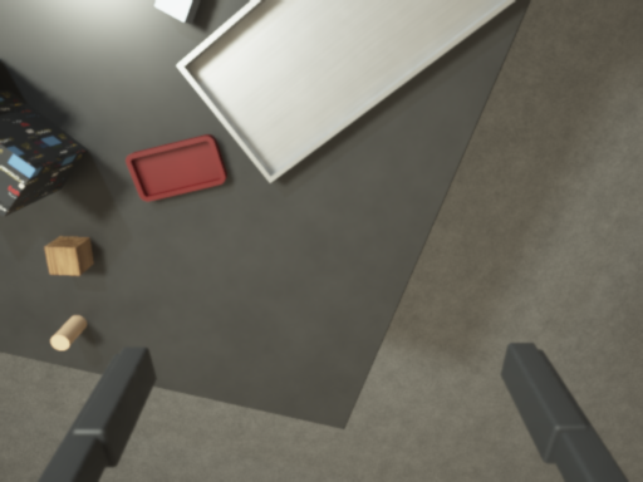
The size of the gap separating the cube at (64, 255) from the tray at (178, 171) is 7.8 centimetres.
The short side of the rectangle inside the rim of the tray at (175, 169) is 3.8 centimetres.
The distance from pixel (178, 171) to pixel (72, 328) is 20.9 centimetres.
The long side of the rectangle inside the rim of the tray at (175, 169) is 7.7 centimetres.
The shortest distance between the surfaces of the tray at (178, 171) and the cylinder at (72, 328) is 16.6 centimetres.
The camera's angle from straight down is 22 deg.
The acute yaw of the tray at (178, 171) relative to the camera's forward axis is 81 deg.
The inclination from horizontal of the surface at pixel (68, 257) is 0 deg.
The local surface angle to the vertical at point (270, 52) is 90 deg.
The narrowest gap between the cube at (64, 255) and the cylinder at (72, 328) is 6.5 centimetres.
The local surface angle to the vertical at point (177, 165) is 90 deg.
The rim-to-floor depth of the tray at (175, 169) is 0.8 centimetres.
